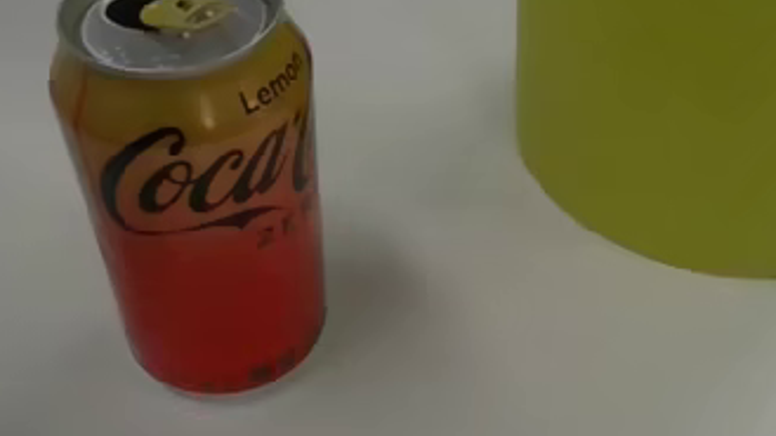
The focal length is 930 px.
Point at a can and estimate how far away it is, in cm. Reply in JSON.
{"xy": [187, 119], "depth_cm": 21.0}
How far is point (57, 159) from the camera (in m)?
0.37
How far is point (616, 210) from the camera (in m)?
0.33
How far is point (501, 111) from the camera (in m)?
0.40
